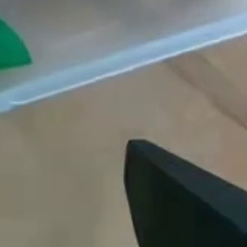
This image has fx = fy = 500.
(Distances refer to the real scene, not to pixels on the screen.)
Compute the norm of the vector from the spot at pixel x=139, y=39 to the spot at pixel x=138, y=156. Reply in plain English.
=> It comes to 0.032 m.
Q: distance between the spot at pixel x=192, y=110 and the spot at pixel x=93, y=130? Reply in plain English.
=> About 0.024 m.
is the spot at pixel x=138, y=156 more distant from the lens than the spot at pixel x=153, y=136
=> no
